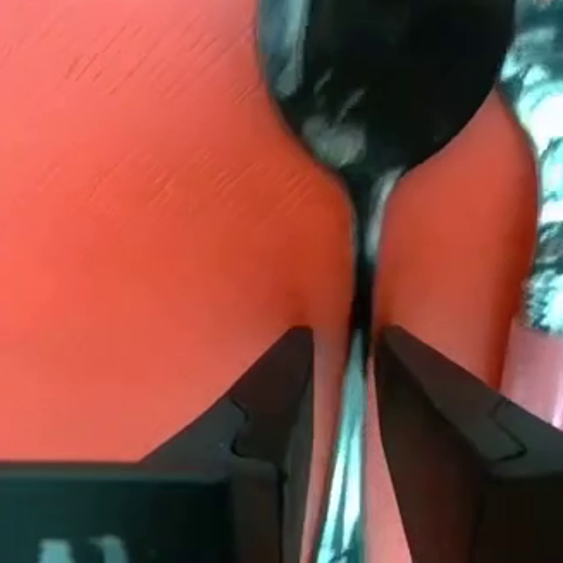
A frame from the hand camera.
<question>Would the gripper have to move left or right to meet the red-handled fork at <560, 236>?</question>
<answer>Right.</answer>
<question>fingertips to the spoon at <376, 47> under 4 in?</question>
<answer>Yes.</answer>
